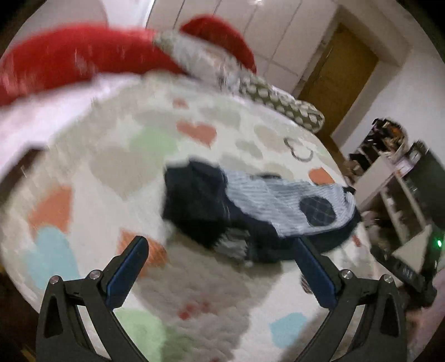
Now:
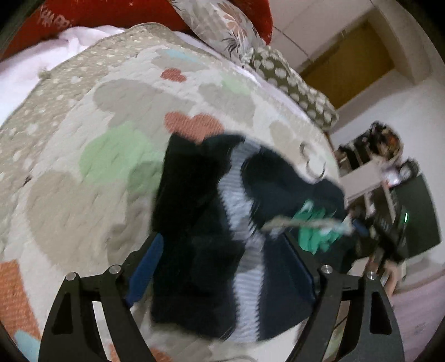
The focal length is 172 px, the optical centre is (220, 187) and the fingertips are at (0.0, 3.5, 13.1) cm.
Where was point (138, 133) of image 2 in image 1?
[161, 132]
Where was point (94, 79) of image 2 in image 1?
[129, 107]
